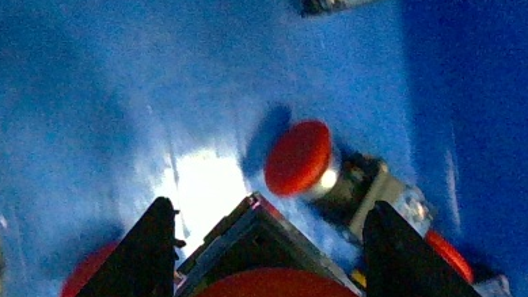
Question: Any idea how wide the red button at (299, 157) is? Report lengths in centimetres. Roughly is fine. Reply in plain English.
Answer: Something like 4 cm.

